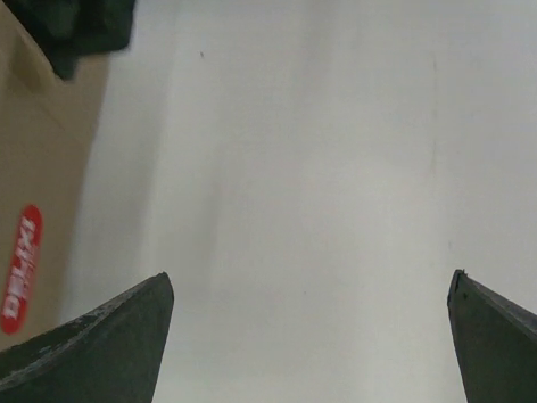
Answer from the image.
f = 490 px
> What distance is the red label from the robot's fingertips? Answer in mm. Tell me briefly.
About 222 millimetres straight-line.
